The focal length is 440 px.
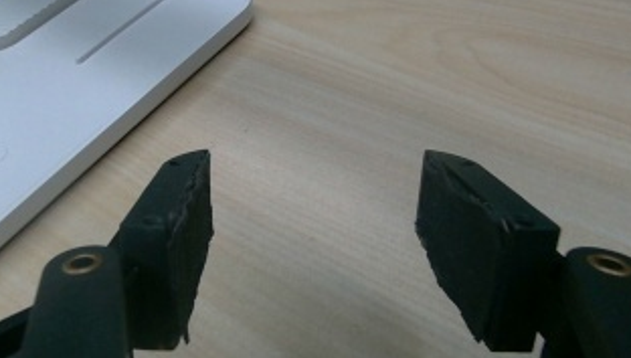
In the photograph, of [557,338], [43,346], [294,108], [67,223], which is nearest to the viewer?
[43,346]

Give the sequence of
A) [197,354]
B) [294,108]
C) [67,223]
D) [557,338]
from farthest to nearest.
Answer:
[294,108] > [67,223] > [197,354] > [557,338]

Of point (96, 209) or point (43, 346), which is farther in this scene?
point (96, 209)

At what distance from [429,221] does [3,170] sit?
5.43 inches

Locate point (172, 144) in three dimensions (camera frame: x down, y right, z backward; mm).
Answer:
(-13, -54, -163)

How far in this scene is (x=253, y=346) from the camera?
11.9cm

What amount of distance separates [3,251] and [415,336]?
0.132m

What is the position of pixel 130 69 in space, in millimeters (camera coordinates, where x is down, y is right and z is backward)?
(-43, -73, -165)

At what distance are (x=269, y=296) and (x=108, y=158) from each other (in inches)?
3.30

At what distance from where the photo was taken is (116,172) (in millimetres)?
156

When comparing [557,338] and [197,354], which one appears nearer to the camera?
[557,338]

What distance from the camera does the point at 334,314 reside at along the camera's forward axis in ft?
0.405

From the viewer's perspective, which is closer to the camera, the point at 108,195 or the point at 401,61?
the point at 108,195

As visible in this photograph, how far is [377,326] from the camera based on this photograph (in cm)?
12.1

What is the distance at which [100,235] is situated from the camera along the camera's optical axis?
0.458 feet

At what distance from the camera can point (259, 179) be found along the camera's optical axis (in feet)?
0.497

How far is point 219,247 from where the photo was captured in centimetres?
13.7

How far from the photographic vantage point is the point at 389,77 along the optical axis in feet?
0.579

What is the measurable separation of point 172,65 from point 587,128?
0.150 m

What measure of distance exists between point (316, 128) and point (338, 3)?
0.262 ft

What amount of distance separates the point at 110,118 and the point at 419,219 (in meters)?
0.114

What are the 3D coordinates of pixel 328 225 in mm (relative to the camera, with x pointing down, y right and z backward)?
(14, 4, -140)

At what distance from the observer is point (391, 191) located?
146mm
